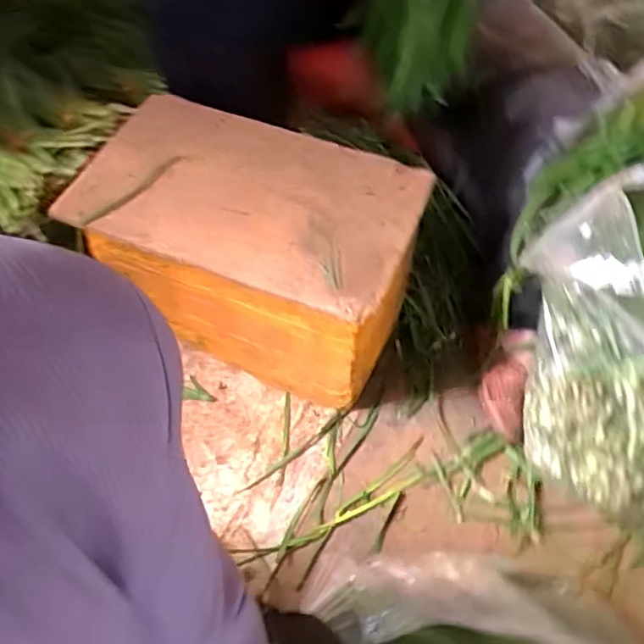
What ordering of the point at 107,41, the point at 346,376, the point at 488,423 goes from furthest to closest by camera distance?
the point at 107,41
the point at 488,423
the point at 346,376

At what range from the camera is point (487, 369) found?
3.237 feet

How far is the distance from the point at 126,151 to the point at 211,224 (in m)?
0.174

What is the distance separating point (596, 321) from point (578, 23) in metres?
0.654

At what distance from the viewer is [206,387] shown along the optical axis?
1.011 metres

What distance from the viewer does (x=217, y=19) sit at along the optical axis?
114.9cm

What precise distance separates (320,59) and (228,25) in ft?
0.699

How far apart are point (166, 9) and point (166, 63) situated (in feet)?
0.386

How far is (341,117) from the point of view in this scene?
1.139m

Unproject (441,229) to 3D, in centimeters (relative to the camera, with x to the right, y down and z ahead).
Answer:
(20.7, -16.1, 104.1)

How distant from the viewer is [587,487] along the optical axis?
0.868 m

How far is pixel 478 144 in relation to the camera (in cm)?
108.7

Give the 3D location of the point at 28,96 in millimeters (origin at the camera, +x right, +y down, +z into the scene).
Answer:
(-501, -386, 1023)

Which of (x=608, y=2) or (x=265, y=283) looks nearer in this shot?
(x=265, y=283)

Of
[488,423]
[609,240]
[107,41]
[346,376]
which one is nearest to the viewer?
[609,240]

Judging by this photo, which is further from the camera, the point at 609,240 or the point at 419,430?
the point at 419,430

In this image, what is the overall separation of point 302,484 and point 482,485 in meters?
0.284

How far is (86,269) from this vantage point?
27.0cm

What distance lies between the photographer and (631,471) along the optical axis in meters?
0.815

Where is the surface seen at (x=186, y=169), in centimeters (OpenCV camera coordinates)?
(-19.1, -21.6, 84.4)

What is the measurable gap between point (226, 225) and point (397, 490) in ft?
1.585

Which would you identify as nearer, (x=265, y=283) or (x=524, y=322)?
(x=265, y=283)

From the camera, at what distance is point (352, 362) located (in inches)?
33.70
